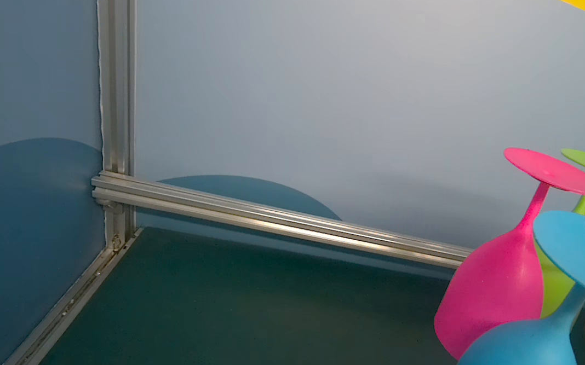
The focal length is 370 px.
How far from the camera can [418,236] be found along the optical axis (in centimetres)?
64.8

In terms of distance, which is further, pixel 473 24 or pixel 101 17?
pixel 101 17

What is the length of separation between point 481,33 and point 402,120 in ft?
0.54

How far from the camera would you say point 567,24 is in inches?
18.50

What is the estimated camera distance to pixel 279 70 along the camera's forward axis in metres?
0.55

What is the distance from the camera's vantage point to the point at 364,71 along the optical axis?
1.762 ft

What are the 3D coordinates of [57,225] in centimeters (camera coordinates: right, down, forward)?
(-29.0, 5.2, 54.0)

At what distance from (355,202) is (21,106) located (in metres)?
0.44

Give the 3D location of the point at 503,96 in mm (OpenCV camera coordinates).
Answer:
(329, -125, 525)

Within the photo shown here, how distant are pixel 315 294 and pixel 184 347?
0.638 ft

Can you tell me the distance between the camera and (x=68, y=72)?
509mm

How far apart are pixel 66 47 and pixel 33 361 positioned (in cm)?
32.7

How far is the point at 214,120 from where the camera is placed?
599 mm

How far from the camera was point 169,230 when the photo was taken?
659mm

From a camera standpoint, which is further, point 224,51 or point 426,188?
point 426,188

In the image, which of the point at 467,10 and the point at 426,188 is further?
the point at 426,188

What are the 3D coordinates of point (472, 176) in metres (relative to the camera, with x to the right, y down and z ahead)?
(0.312, -0.007, 0.588)

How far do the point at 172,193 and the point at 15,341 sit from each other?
0.770 feet

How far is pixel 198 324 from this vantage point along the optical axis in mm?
509

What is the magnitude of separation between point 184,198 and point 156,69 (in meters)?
0.18

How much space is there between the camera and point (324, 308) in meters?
0.56
